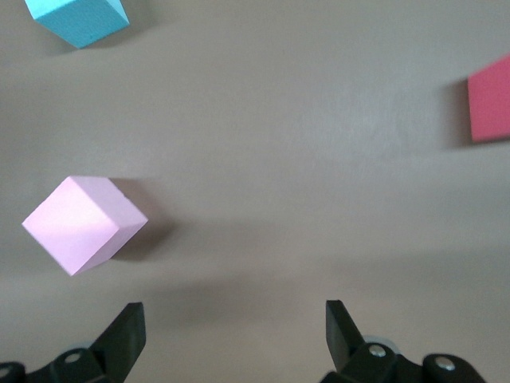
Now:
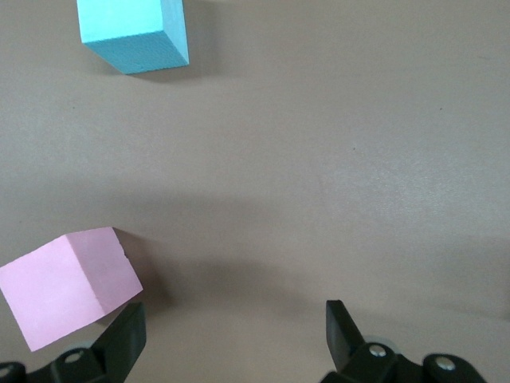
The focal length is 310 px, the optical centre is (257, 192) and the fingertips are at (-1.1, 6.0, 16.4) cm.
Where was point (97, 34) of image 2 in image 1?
[44, 6]
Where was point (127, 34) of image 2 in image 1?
[69, 1]
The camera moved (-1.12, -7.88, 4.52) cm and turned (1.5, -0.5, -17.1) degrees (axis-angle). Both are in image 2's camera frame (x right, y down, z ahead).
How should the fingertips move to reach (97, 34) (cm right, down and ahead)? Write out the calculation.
Match in image 1: (44, 6)
Lens distortion: small
With the camera's turn undone = (44, 6) rotated by (-1.5, 0.5, 17.1) degrees = (113, -35)
Parallax in y = -35 − 34 = -69 px
Pixels from centre = -35 − 192 = -227 px
Depth = (focal length × move down − pixels from centre × move ahead) ÷ parallax = (310 × (-7.88) − (-227) × 4.52) ÷ (-69) = (-2442.8 − (-1026.04)) ÷ (-69) = -1416.76 ÷ (-69) = 20.5 cm
Right of the camera ≈ -10.7 cm
Down from the camera ≈ -10.7 cm
From the fingertips = (right, down, depth) − fingertips = (-10.7, -10.7, 20.5) − (-1.1, 6.0, 16.4) = (-9.6, -16.7, 4.1) cm
Between the fingers? no
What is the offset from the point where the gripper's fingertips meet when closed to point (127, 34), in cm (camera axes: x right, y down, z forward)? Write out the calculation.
Match in image 1: (69, 1)
Lens distortion: small
With the camera's turn undone = (69, 1) rotated by (-1.5, 0.5, 17.1) degrees = (138, -32)
Parallax in y = -32 − 34 = -66 px
Pixels from centre = -32 − 192 = -224 px
Depth = (focal length × move down − pixels from centre × move ahead) ÷ parallax = (310 × (-7.88) − (-224) × 4.52) ÷ (-66) = (-2442.8 − (-1012.48)) ÷ (-66) = -1430.32 ÷ (-66) = 21.7 cm
Right of the camera ≈ -9.2 cm
Down from the camera ≈ -11.2 cm
From the fingertips = (right, down, depth) − fingertips = (-9.2, -11.2, 21.7) − (-1.1, 6.0, 16.4) = (-8.1, -17.2, 5.3) cm
Between the fingers? no
